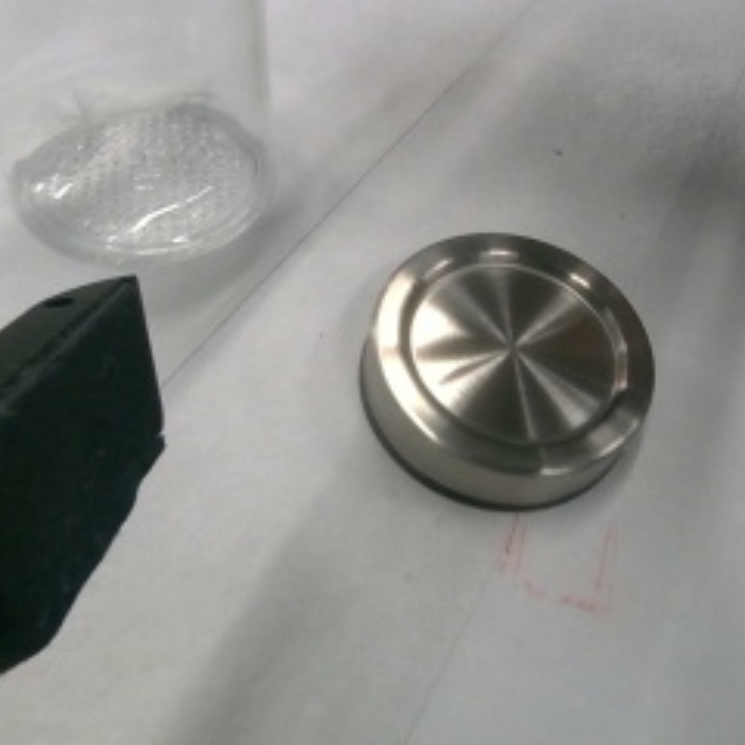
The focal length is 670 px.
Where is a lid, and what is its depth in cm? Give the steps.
Location: (507, 364)
Edge pixels: (367, 336), (647, 407)
Apparent size = sqrt((647 - 367)**2 + (407 - 336)**2) = 289 px
Real size ~ 6.9 cm
Depth = focal length * real size / apparent size = 670 * 6.9 / 289 = 16.0 cm
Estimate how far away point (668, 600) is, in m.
0.15
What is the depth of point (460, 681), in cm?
13.8
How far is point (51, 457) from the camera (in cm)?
6.6
